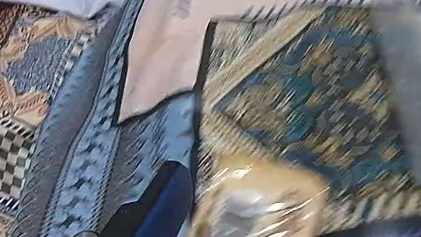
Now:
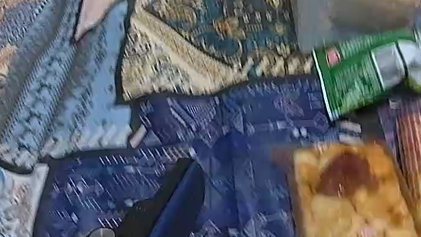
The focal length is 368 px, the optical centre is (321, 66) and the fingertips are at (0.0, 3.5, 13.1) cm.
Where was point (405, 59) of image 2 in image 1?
out of view
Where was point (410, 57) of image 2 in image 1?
out of view
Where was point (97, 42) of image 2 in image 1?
[152, 141]
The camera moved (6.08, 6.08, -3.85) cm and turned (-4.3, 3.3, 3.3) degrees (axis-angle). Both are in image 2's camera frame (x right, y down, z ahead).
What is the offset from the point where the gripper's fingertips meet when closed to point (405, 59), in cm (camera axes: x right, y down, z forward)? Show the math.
Same point in image 1: out of view, so can't triangulate
Estimated depth ≈ 20.5 cm
Right of the camera = (x - centre x) · depth / focal length = (405 - 321) · 20.5 / 368 = 4.7 cm
Down from the camera = (y - centre y) · depth / focal length = (59 - 66) · 20.5 / 368 = -0.4 cm
From the fingertips = (right, down, depth) - fingertips = (4.7, -0.4, 20.5) - (0.0, 3.5, 13.1) = (4.7, -3.9, 7.4) cm
Is that point where the fingertips would close? no
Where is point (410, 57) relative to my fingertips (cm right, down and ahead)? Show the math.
Same point in image 1: out of view, so can't triangulate
Estimated depth ≈ 20.5 cm
Right of the camera = (x - centre x) · depth / focal length = (410 - 321) · 20.5 / 368 = 5.0 cm
Down from the camera = (y - centre y) · depth / focal length = (57 - 66) · 20.5 / 368 = -0.5 cm
From the fingertips = (right, down, depth) - fingertips = (5.0, -0.5, 20.5) - (0.0, 3.5, 13.1) = (5.0, -4.0, 7.4) cm
Is that point where the fingertips would close? no
